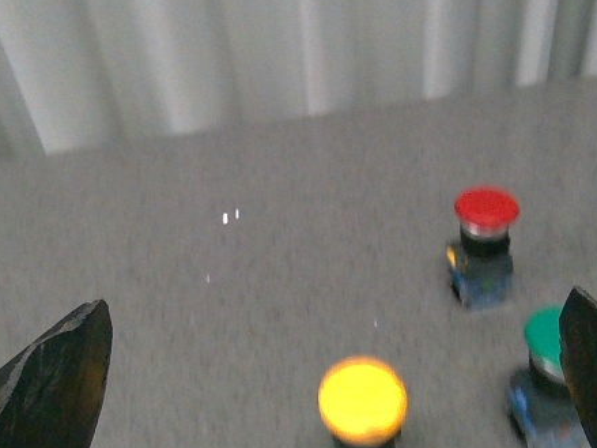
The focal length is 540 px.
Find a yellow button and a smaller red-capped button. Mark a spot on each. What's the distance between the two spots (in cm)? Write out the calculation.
Yellow button: at (362, 394), depth ≈ 23.5 cm
Smaller red-capped button: at (486, 207), depth ≈ 32.7 cm
Difference across the image ≈ 12.0 cm
Depth difference = 32.7 − 23.5 = 9.2 cm
Straight-line distance = √(difference across the image² + depth difference²) = √(12.0² + 9.2²) = 15.1 cm
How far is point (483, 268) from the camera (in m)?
0.340
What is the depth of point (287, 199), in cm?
49.2
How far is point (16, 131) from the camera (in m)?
0.658
